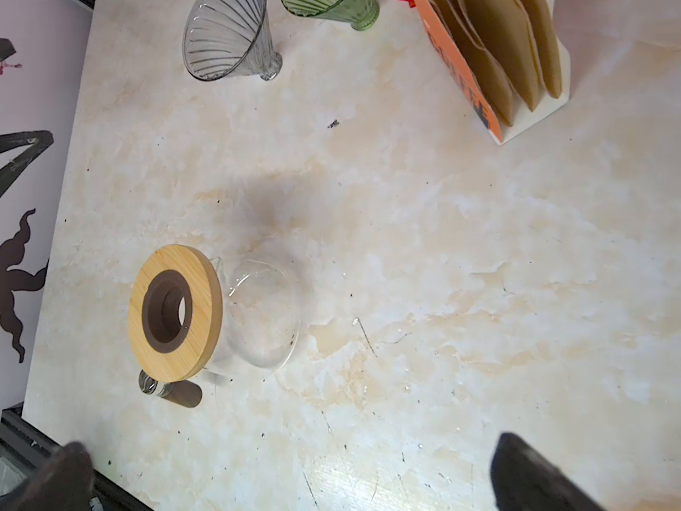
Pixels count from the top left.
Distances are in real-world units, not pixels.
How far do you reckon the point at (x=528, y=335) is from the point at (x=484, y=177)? Between the point at (x=528, y=335) and the point at (x=484, y=177), the distance is 0.113 metres.
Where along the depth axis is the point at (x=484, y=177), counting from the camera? The distance from the camera to the point at (x=484, y=177) is 0.331 metres.
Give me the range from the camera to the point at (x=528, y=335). The range from the camera to the point at (x=528, y=335) is 0.308 metres.
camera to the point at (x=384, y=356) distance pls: Measured from the camera, the point at (x=384, y=356) is 0.355 metres away.
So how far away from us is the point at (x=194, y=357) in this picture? The range from the camera to the point at (x=194, y=357) is 0.291 metres.
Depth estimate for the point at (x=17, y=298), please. From the lens, the point at (x=17, y=298) is about 0.660 metres away.
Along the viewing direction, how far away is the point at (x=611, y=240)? Measured from the camera, the point at (x=611, y=240) is 0.292 metres away.
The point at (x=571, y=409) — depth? Looking through the camera, the point at (x=571, y=409) is about 0.293 metres away.
